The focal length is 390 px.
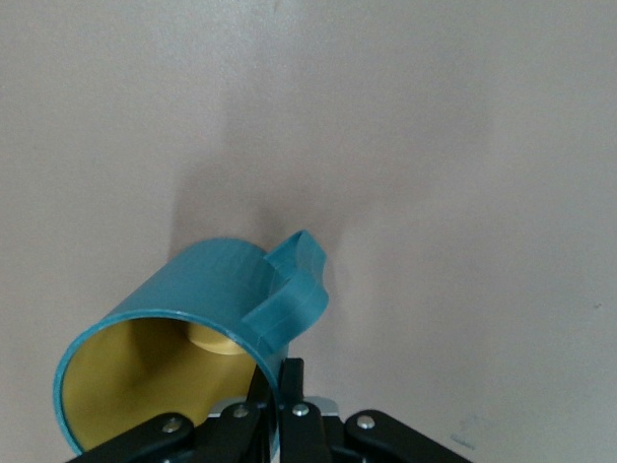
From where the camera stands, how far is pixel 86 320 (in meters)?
0.23

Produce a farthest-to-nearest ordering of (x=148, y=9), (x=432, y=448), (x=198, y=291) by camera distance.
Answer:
(x=148, y=9), (x=198, y=291), (x=432, y=448)

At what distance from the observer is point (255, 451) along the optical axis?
11.0cm

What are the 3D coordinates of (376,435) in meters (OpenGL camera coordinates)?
(0.018, -0.054, -0.103)

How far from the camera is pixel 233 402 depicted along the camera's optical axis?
12.5cm

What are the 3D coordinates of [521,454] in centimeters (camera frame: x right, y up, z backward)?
(13.6, -14.2, -24.7)

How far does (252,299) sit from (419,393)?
14.3cm

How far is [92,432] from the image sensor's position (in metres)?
0.14

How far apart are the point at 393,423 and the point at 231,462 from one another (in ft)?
0.15

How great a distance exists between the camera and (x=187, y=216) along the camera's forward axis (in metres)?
0.20

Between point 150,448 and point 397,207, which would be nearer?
point 150,448

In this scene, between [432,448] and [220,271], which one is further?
[220,271]

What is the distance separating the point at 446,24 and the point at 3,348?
30.1cm

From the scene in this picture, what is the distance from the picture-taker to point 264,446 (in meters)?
0.13

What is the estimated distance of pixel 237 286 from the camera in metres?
0.15

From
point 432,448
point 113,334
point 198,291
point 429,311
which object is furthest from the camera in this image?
point 429,311

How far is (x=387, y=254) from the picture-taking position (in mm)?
209

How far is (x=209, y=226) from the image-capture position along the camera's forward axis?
0.21 meters

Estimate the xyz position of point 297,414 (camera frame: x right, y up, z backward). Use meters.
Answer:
(-0.003, -0.054, -0.114)

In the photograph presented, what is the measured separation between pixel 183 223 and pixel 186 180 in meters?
0.02

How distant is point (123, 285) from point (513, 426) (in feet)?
0.82

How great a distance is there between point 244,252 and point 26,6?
151mm

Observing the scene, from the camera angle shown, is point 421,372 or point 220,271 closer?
point 220,271
